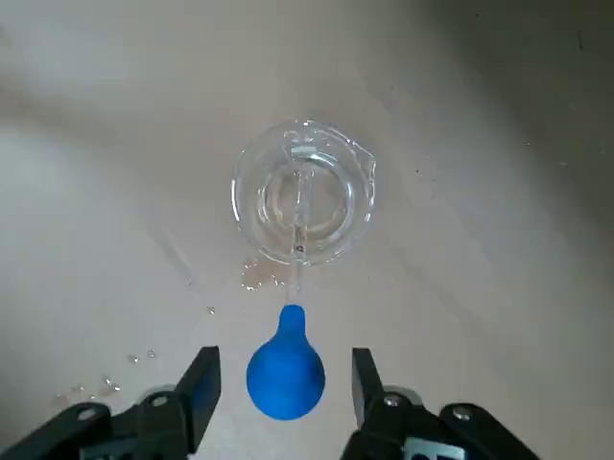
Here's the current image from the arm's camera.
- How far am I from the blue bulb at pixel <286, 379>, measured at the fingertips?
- 0.8 cm
